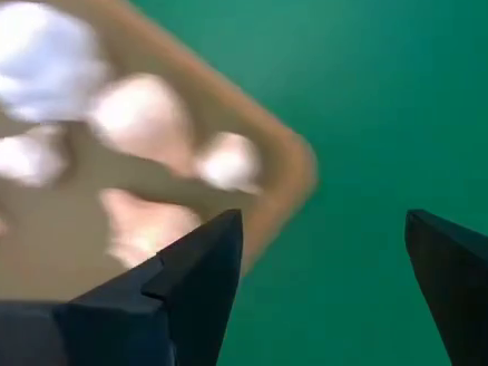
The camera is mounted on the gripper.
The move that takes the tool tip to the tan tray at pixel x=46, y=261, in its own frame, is 163 millimeters left, 75 millimeters down and 92 millimeters forward.
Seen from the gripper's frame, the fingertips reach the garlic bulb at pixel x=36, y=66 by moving 128 millimeters left, 43 millimeters up and 74 millimeters forward.
